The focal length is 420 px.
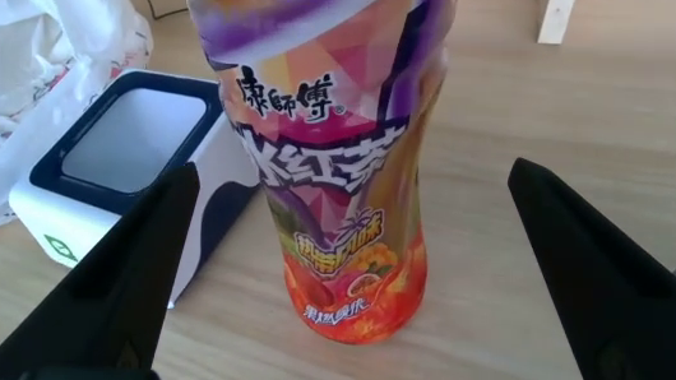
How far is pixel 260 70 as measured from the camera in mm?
82

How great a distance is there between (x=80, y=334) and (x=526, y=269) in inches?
7.88

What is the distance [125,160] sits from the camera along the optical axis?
0.211 meters

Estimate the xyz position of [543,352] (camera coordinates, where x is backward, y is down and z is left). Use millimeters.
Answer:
(-185, 72, -91)

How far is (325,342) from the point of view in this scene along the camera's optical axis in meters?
0.198

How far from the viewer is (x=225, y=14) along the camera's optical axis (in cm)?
7.7

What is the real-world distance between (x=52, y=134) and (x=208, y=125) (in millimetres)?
150

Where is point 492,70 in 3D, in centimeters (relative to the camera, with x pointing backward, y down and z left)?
(-32.0, -9.1, -11.8)

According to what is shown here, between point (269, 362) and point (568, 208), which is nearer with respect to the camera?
point (568, 208)

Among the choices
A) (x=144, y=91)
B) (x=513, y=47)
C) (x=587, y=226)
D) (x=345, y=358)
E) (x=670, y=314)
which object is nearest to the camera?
(x=670, y=314)

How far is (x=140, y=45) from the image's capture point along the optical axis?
36.3cm

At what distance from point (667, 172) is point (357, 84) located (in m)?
0.240

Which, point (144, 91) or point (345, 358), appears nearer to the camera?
point (345, 358)

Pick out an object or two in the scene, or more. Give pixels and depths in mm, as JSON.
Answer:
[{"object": "scanner", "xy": [124, 180], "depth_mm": 201}, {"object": "bottle", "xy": [330, 153], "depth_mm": 100}]

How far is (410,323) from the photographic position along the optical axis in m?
0.200

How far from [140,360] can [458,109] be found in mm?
264

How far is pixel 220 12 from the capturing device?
77 millimetres

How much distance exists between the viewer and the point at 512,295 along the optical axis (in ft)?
0.668
